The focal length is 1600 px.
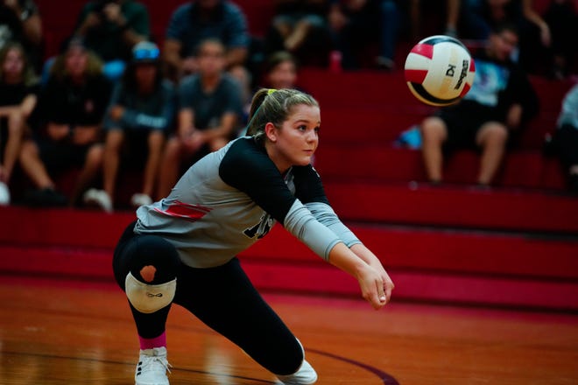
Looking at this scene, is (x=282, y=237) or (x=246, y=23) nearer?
(x=282, y=237)

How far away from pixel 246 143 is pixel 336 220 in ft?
1.49

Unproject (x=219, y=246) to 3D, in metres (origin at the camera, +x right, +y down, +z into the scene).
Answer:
(-0.27, 0.21, 6.27)

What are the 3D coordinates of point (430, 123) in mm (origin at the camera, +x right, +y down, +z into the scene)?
(1126, -547, 12711)

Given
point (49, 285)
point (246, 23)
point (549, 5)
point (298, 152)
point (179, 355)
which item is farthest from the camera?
point (246, 23)

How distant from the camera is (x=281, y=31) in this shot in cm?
1476

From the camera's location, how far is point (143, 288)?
598 centimetres

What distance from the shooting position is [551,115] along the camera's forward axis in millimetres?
13906

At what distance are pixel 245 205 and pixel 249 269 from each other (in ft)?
18.7

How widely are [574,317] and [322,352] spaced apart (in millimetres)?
3368

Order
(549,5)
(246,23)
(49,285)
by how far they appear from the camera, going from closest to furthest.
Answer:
(49,285)
(549,5)
(246,23)

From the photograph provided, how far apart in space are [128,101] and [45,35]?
4248 mm

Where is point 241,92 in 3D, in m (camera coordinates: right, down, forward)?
(-0.39, -0.82, 13.13)

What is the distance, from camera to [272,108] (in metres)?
5.97

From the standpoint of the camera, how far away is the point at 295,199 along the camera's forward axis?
5.62 meters

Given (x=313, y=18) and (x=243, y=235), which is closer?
(x=243, y=235)

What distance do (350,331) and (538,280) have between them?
7.93ft

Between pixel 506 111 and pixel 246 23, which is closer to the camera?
pixel 506 111

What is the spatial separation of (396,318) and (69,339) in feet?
9.51

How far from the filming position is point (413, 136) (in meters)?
13.5

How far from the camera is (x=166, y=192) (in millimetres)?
12773

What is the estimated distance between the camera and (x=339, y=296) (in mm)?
11633

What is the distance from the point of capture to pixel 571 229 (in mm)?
11805
